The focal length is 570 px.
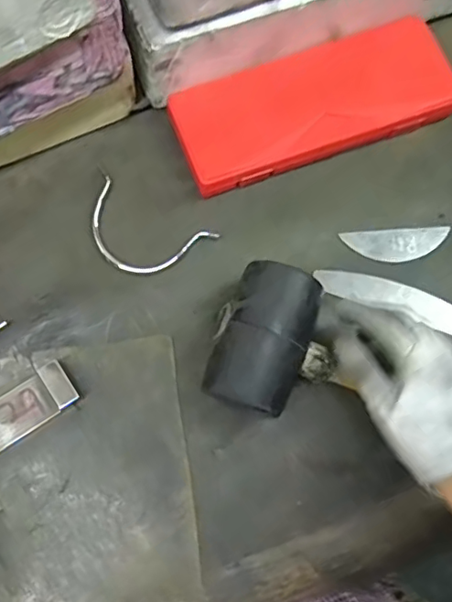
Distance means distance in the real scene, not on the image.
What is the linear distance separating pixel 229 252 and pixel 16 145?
21.7 centimetres

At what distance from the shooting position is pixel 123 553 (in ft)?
1.451

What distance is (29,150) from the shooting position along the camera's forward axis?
0.520m

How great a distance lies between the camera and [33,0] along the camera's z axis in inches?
12.95

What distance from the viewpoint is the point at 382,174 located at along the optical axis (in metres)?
0.557

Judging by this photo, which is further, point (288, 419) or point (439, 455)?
point (288, 419)

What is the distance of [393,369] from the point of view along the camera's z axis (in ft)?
1.380

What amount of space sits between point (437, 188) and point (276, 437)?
27.6 centimetres

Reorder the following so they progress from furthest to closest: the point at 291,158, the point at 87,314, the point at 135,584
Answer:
the point at 291,158, the point at 87,314, the point at 135,584

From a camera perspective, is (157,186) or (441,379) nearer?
(441,379)

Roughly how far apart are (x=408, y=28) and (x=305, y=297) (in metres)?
0.287

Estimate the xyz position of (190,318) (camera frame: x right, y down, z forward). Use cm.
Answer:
(-3.2, 1.6, 50.6)

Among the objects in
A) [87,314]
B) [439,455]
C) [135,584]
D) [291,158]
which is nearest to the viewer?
[439,455]

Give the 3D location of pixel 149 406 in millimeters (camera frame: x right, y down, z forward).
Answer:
(-65, 90, 478)

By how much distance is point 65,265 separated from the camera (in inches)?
19.66

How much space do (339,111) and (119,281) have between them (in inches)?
10.01

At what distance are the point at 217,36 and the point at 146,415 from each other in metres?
0.317

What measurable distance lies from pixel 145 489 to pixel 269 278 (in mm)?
198

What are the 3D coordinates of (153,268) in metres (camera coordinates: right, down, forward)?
(-0.066, -0.028, 0.511)

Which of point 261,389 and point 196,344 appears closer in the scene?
point 261,389

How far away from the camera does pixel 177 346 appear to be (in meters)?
0.496

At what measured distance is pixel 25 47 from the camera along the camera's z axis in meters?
0.352

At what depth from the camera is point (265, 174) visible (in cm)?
53.5
